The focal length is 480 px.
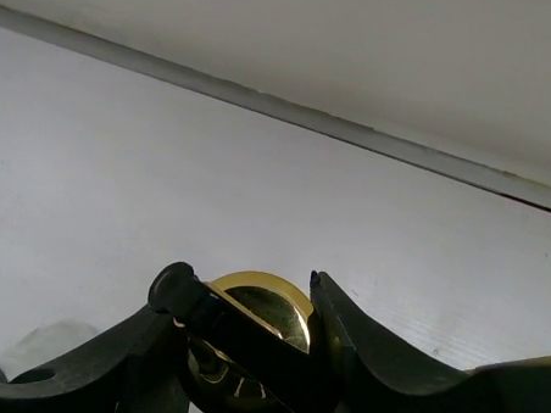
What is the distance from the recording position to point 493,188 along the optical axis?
42.0 centimetres

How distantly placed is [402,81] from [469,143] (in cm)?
9.0

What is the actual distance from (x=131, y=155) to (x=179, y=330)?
337mm

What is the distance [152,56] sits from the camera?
0.462m

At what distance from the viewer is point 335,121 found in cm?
44.5

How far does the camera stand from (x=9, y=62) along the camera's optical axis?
45.3 centimetres

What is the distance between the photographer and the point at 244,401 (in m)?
0.112

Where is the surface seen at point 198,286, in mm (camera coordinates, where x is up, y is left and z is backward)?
(-18, 17, -106)

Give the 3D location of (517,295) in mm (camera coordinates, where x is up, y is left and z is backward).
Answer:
(-71, -194, -383)

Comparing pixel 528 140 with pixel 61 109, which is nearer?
pixel 528 140

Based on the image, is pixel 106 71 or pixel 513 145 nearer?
pixel 513 145

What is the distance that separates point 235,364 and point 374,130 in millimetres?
367

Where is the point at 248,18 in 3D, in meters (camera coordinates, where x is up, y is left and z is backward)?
(0.144, 0.021, -0.375)

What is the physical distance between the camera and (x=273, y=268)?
386 mm

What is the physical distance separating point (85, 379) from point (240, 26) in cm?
35.6

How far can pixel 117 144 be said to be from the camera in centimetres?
42.4

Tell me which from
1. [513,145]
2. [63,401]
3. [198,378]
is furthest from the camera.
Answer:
[513,145]

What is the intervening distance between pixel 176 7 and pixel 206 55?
2.08 inches

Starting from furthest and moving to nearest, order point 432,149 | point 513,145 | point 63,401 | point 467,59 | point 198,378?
point 432,149
point 513,145
point 467,59
point 198,378
point 63,401

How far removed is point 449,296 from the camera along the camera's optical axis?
381 millimetres

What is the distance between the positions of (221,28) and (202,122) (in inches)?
3.24

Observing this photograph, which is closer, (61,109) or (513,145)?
(513,145)

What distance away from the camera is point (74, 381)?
0.226 ft
